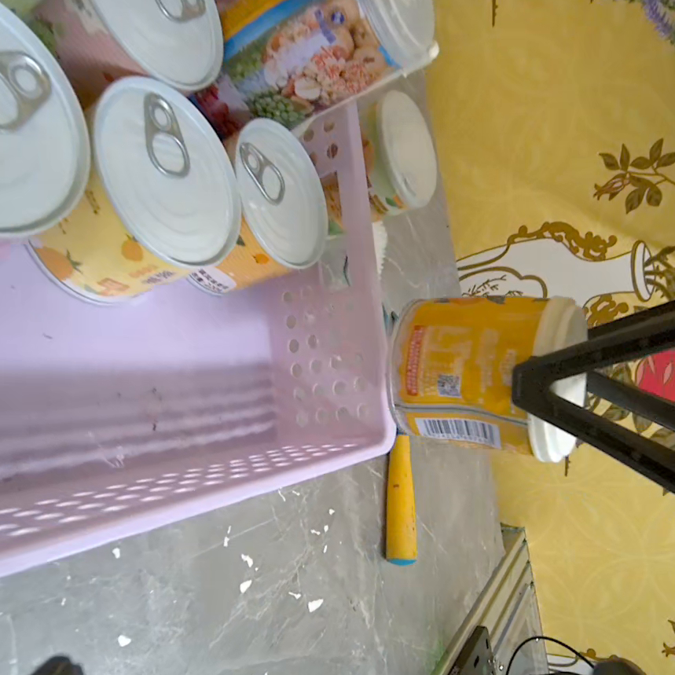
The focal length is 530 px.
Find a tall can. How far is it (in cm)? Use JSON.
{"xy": [153, 225], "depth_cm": 21.1}
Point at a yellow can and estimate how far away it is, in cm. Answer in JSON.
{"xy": [462, 343], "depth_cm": 22.1}
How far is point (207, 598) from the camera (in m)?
0.29
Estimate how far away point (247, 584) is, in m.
0.31
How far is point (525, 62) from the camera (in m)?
0.65
